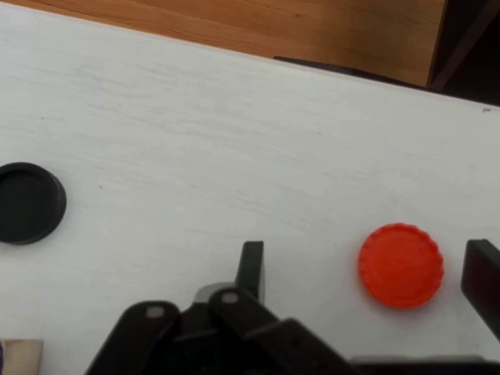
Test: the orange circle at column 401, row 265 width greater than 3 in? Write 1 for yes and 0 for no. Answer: 0
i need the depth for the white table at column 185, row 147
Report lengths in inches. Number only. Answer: 7.2
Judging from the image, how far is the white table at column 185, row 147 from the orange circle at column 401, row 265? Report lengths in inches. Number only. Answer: 3.8
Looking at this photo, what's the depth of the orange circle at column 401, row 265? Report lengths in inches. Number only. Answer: 6.6
